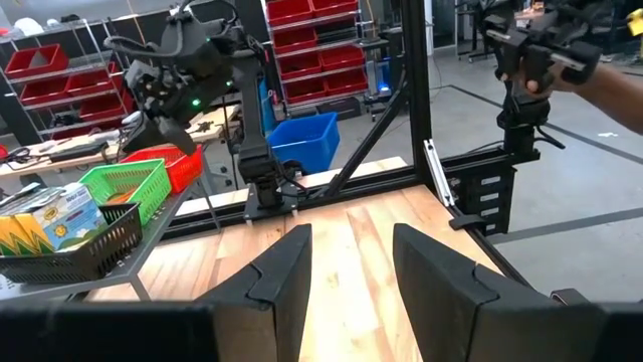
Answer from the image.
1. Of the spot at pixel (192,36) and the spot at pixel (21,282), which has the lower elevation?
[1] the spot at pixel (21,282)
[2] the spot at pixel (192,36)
1
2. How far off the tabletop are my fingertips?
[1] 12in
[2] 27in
1
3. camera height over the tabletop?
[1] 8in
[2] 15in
2
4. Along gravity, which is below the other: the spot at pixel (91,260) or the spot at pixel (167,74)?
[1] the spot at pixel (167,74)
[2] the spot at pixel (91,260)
2
